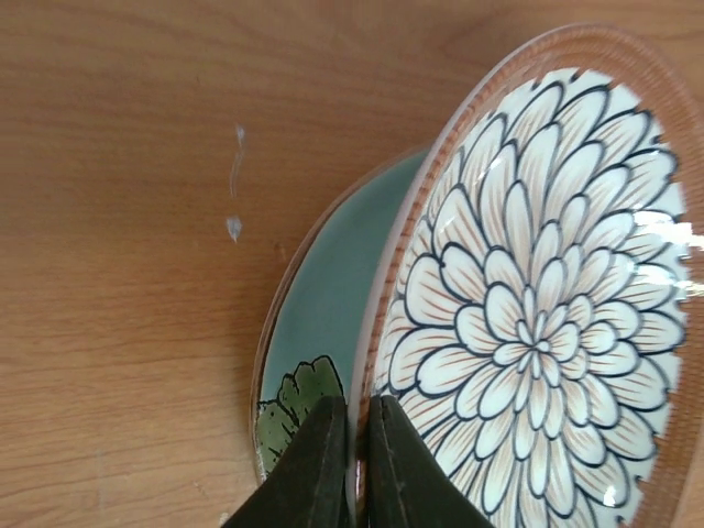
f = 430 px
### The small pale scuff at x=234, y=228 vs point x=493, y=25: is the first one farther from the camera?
no

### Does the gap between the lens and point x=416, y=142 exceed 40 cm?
no

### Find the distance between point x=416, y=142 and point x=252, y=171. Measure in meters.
0.069 m

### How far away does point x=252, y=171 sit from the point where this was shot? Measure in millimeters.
158 mm

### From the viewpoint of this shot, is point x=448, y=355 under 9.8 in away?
yes

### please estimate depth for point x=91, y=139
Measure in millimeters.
140 mm

